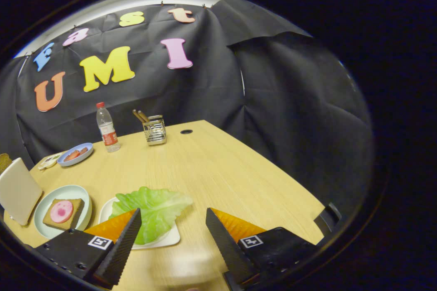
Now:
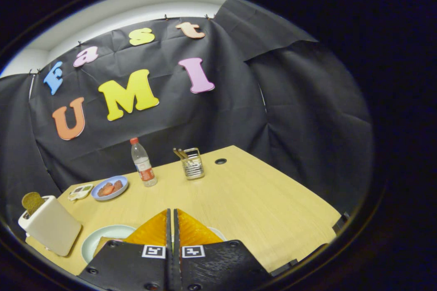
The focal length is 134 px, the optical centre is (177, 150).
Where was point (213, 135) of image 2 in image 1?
[185, 110]
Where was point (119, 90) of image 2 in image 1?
[99, 64]
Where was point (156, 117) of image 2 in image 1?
[130, 89]
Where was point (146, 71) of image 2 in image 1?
[127, 48]
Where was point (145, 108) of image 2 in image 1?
[120, 80]
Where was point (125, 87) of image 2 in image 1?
[104, 61]
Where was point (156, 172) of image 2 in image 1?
[121, 139]
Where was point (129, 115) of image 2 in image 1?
[104, 86]
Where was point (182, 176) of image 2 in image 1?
[144, 143]
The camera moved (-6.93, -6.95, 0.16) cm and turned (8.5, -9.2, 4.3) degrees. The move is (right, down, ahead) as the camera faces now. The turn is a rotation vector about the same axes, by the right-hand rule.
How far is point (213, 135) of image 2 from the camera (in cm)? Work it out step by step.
Match in image 1: (185, 110)
Lens distortion: too large to triangulate
Depth ≈ 87.0 cm
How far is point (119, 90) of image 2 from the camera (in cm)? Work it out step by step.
Match in image 1: (99, 64)
Lens distortion: too large to triangulate
Depth ≈ 72.1 cm
